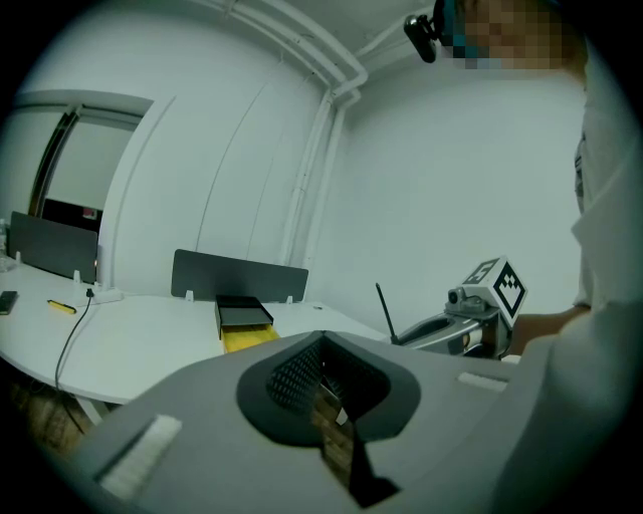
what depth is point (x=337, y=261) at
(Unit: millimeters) 1170 millimetres or so.
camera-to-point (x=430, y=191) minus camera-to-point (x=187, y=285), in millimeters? Close to 189 millimetres.
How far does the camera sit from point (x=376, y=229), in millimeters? It's 1001 millimetres away.
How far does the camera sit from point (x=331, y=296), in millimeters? Close to 1146 millimetres.
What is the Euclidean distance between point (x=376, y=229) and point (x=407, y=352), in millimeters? Just about 1024 millimetres.
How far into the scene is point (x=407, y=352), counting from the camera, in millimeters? Depth: 60 millimetres.
